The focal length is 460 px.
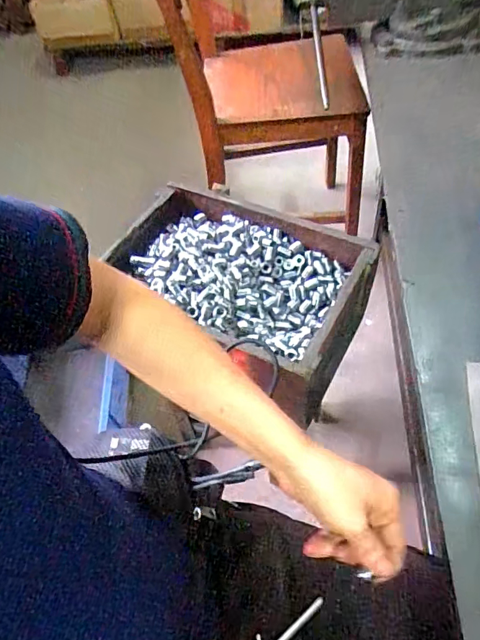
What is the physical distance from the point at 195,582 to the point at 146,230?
50.2 centimetres

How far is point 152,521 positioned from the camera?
43.5 centimetres

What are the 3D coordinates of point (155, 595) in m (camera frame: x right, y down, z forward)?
(-0.074, 0.242, 0.400)

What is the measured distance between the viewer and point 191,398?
14.91 inches

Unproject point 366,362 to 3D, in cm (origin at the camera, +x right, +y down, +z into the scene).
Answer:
(30.3, 10.4, 110.1)

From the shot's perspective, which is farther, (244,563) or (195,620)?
(244,563)

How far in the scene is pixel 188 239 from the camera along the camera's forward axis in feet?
2.272

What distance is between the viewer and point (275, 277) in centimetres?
66.7

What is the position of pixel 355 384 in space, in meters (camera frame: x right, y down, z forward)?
(0.275, 0.156, 1.089)

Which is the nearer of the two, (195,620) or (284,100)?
(195,620)

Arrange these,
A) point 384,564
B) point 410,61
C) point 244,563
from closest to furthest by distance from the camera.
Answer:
point 384,564
point 244,563
point 410,61

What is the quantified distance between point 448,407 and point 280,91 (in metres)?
1.015

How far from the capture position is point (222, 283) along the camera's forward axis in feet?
2.085

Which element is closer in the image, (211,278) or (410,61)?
(211,278)

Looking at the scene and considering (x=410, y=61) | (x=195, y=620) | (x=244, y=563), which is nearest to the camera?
(x=195, y=620)

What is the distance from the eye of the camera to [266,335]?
2.044 feet

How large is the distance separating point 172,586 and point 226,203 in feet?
1.728

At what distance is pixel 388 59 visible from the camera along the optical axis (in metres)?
0.846

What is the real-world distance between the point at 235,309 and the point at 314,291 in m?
0.122

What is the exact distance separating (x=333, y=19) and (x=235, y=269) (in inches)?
23.77

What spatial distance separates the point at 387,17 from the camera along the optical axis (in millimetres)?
871

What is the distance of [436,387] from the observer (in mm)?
429

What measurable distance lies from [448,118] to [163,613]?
1.005 metres
